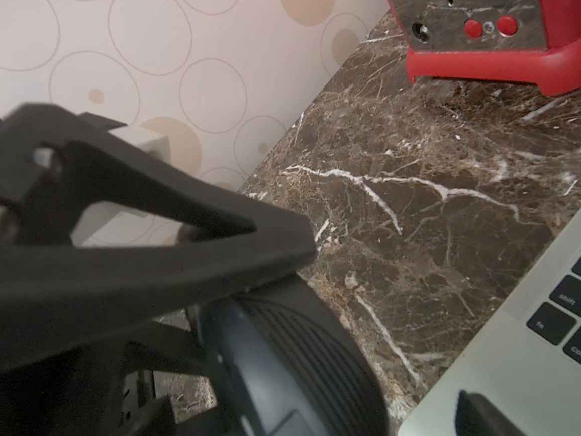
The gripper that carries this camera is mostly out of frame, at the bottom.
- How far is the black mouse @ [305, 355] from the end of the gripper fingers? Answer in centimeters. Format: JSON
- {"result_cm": 3.2}
